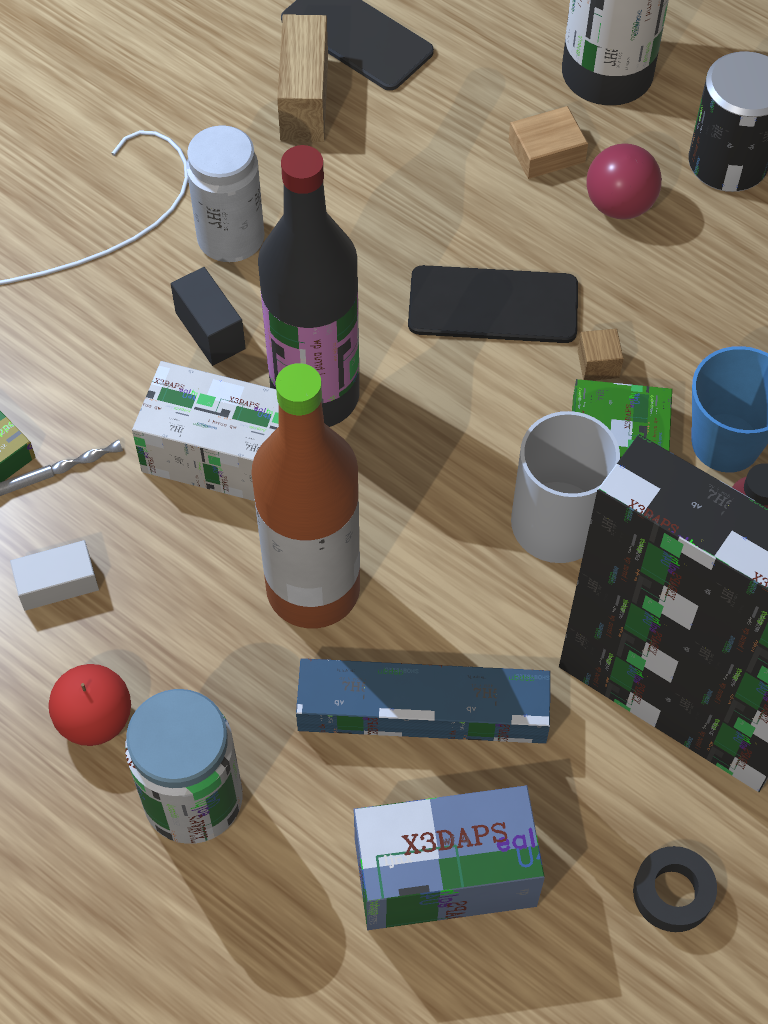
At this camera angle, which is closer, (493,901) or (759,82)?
(493,901)

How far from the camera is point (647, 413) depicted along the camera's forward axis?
1486mm

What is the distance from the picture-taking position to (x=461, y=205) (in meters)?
1.625

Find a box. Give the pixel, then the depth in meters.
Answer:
(208, 316), 1.511 meters

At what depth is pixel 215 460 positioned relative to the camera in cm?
143.5

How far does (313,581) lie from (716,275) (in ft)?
1.633

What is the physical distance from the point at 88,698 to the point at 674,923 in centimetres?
45.9

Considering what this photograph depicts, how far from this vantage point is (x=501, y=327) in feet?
5.090

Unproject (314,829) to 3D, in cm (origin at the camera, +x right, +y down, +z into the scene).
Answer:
(-5.2, 23.8, 134.2)

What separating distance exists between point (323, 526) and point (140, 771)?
0.214 m

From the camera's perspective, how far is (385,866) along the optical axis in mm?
1253

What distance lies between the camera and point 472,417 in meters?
1.517

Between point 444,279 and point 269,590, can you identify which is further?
point 444,279

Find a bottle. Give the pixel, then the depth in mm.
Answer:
[311, 288], 1341 mm

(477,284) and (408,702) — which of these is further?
(477,284)

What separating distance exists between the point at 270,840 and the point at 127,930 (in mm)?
123

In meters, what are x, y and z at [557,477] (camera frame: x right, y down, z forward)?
(0.143, -0.028, 1.476)

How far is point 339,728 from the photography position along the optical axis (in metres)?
1.370

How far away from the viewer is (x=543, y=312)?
1.559 meters
